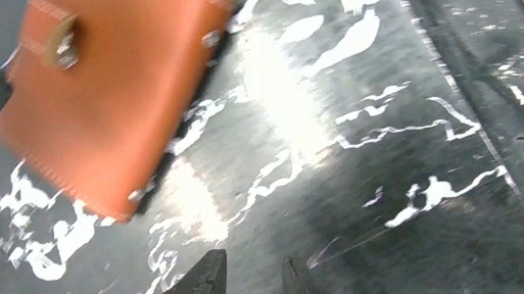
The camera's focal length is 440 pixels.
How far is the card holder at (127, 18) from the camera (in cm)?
18.4
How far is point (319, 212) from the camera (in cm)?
17.9
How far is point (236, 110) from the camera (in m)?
0.180
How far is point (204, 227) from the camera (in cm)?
19.7
